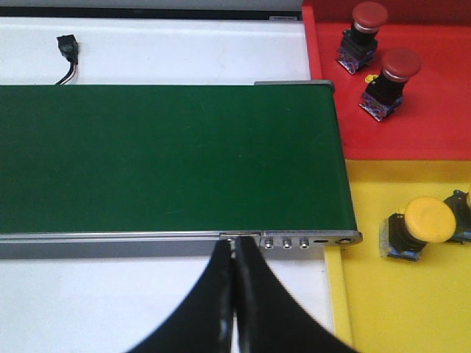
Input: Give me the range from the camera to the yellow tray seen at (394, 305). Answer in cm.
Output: 32.3 centimeters
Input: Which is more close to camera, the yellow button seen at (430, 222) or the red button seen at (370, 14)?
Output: the yellow button
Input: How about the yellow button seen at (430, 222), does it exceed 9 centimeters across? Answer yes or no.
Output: no
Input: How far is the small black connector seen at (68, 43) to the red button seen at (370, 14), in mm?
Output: 357 millimeters
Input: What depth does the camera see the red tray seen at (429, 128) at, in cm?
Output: 41.1 centimeters
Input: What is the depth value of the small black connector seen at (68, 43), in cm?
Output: 45.4 centimeters
